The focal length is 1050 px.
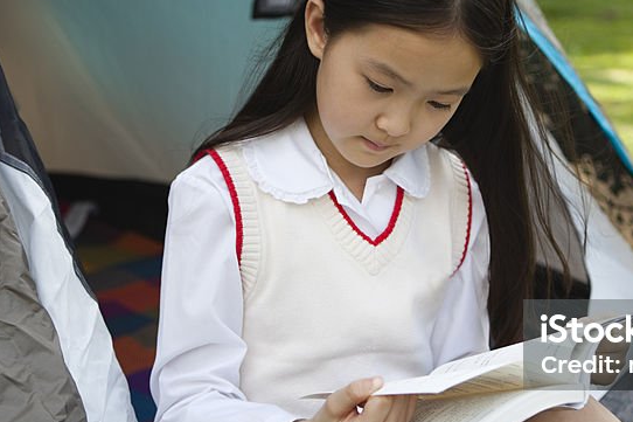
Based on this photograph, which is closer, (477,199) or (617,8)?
(477,199)

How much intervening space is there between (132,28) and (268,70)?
5.47 feet

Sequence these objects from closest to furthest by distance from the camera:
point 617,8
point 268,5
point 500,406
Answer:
point 500,406 → point 268,5 → point 617,8

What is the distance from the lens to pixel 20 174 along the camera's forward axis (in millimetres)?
1472

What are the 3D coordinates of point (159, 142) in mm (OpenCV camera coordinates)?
(-450, -198, 3066)

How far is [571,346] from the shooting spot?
3.85 ft

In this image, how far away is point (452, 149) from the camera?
1.55 meters

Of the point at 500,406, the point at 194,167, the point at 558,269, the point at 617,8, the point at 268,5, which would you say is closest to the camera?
the point at 500,406

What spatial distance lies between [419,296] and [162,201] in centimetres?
184

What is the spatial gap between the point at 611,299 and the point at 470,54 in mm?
890

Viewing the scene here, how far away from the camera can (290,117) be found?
1.42m

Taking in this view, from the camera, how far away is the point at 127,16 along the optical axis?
9.92 ft

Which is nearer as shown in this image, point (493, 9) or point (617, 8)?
point (493, 9)

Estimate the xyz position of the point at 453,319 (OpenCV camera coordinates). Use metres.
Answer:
(0.20, 0.16, 1.49)

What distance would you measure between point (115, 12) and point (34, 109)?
0.42 m

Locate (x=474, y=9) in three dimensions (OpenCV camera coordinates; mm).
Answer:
(191, -243, 1253)

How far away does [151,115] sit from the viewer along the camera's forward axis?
306 cm

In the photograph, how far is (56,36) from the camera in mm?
3110

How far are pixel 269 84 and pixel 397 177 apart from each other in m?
0.22

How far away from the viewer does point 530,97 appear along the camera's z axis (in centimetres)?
150

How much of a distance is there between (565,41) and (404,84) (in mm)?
5748

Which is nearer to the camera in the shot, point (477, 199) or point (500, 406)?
point (500, 406)

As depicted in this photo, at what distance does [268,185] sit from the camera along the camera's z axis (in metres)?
1.35
